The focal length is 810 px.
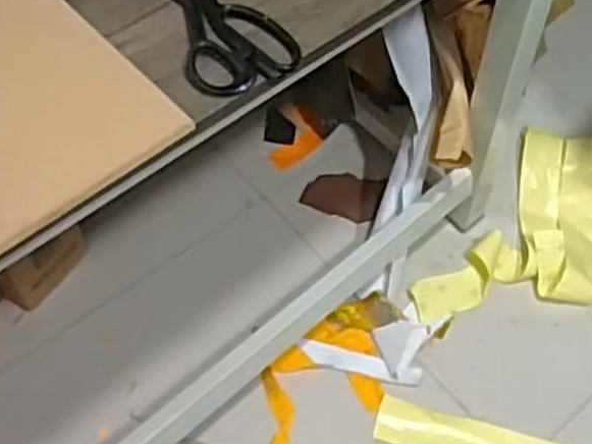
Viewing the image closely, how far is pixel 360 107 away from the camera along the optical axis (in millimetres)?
1412

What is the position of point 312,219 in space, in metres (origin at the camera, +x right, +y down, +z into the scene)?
(0.029, -0.006, 1.355)

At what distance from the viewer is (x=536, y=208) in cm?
137.8

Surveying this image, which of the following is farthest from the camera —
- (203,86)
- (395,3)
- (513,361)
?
(513,361)

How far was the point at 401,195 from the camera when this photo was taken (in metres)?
1.223

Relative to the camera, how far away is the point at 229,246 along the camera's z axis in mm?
1348

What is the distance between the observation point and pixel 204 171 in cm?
141.7

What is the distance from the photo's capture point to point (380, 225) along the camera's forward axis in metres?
1.247

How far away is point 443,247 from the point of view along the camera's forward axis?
4.432 feet

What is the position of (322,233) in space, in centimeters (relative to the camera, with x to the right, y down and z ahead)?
(4.5, 1.7, 133.7)

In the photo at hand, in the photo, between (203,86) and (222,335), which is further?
(222,335)

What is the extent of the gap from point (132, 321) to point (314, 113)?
0.477m

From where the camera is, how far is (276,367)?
1.225 m

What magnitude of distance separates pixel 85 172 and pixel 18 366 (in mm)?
798

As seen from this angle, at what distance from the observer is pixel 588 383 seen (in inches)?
48.06

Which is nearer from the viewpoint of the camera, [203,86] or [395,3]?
[203,86]

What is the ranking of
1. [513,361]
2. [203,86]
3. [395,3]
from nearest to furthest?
[203,86]
[395,3]
[513,361]

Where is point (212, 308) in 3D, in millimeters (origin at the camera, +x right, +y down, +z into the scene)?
(-127, 132, 1312)

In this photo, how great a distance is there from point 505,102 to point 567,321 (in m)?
0.400

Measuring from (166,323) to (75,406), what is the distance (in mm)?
172

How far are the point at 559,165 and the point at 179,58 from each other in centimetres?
93.9

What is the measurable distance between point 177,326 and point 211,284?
8.1 cm
